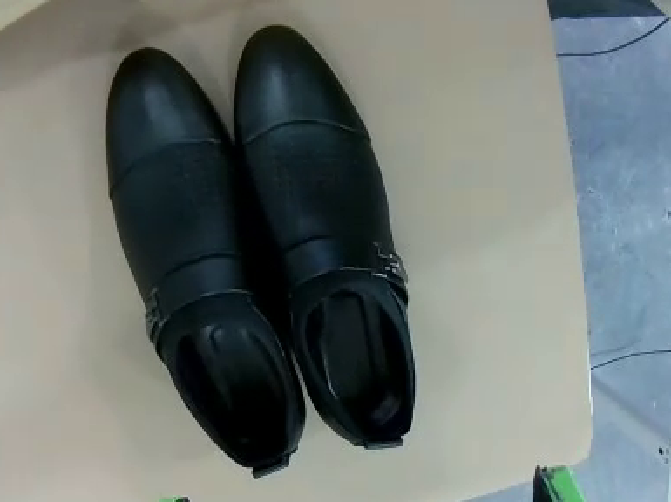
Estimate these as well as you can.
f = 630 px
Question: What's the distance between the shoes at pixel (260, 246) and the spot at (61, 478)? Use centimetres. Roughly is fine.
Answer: 26 centimetres

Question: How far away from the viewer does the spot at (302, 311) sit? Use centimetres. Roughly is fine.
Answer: 35 centimetres

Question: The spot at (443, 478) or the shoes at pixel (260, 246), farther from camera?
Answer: the spot at (443, 478)

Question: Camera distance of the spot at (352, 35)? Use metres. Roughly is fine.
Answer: 0.41 metres

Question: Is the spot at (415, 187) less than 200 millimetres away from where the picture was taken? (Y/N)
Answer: N

